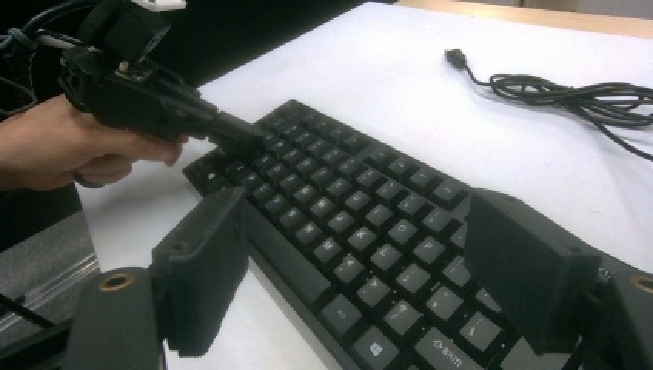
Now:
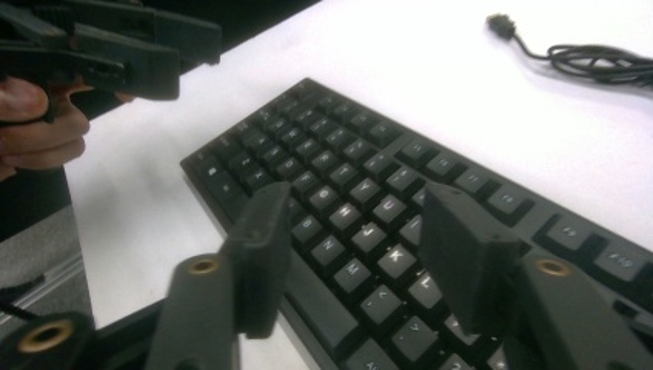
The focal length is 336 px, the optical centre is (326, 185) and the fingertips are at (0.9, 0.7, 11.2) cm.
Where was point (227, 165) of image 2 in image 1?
[224, 171]
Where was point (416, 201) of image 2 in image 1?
[379, 194]
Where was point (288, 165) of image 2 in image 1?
[276, 169]
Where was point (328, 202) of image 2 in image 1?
[309, 197]
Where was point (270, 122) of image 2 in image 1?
[261, 136]
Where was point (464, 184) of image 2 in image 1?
[416, 180]
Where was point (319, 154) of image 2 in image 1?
[302, 161]
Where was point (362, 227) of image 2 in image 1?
[336, 215]
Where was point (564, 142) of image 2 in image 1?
[498, 150]
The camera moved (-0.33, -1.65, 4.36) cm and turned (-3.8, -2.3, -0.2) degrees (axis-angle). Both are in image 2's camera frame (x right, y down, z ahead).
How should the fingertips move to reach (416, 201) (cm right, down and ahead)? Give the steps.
In image 1: (379, 194)
Lens distortion: small
Corrected for the turn = (379, 194) rotated by (3.8, 2.3, 0.2) degrees = (393, 172)
Parallax in y = 172 - 201 = -29 px
Pixels from centre = 172 - 185 = -13 px
Depth = (focal length * move down - pixels from centre * move ahead) / parallax = (336 * (-1.65) - (-13) * 4.36) / (-29) = (-554.4 - (-56.68)) / (-29) = -497.72 / (-29) = 17.2 cm
Right of the camera = (x - centre x) * depth / focal length = (416 - 326) * 17.2 / 336 = 4.6 cm
Down from the camera = (y - centre y) * depth / focal length = (201 - 185) * 17.2 / 336 = 0.8 cm
Offset = (right, down, depth) - fingertips = (4.6, 0.8, 17.2) - (0.9, 0.7, 11.2) = (3.7, 0.1, 6.0) cm
Is that point where the fingertips would close? no
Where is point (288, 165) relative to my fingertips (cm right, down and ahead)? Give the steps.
In image 1: (276, 169)
Lens distortion: small
Corrected for the turn = (276, 169) rotated by (3.8, 2.3, 0.2) degrees = (290, 147)
Parallax in y = 147 - 165 = -18 px
Pixels from centre = 147 - 185 = -38 px
Depth = (focal length * move down - pixels from centre * move ahead) / parallax = (336 * (-1.65) - (-38) * 4.36) / (-18) = (-554.4 - (-165.68)) / (-18) = -388.72 / (-18) = 21.6 cm
Right of the camera = (x - centre x) * depth / focal length = (288 - 326) * 21.6 / 336 = -2.4 cm
Down from the camera = (y - centre y) * depth / focal length = (165 - 185) * 21.6 / 336 = -1.3 cm
Offset = (right, down, depth) - fingertips = (-2.4, -1.3, 21.6) - (0.9, 0.7, 11.2) = (-3.3, -2.0, 10.4) cm
Is that point where the fingertips would close? no
